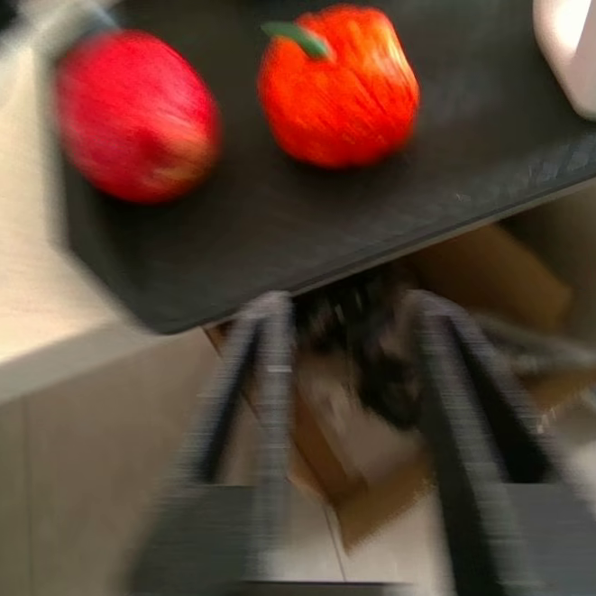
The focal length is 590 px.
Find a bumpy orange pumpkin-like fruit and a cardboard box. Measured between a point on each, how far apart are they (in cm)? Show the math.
Bumpy orange pumpkin-like fruit: pixel (335, 77), depth ≈ 32.4 cm
Cardboard box: pixel (508, 280), depth ≈ 93.0 cm
Gap in the image plane ≈ 32.0 cm
Depth gap = 93.0 − 32.4 = 60.6 cm
Total distance = √(gap in the image plane² + depth gap²) = √(32.0² + 60.6²) = 68.5 cm
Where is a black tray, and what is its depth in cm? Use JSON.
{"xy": [283, 226], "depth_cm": 35.1}
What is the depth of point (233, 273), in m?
0.342
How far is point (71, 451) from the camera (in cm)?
125.0
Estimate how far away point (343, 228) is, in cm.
34.3
